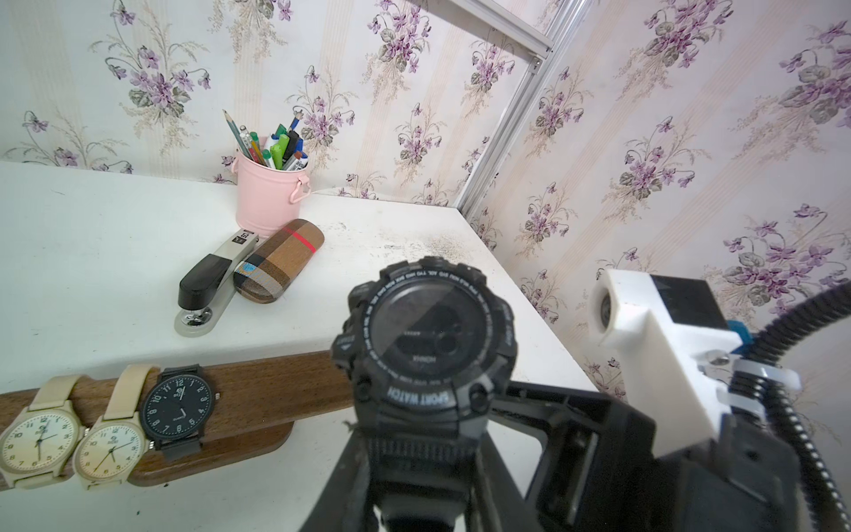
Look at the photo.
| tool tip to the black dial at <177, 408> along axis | 78 mm. |
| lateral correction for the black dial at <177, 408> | Left. |
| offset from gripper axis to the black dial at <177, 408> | 166 mm left, 87 mm down. |
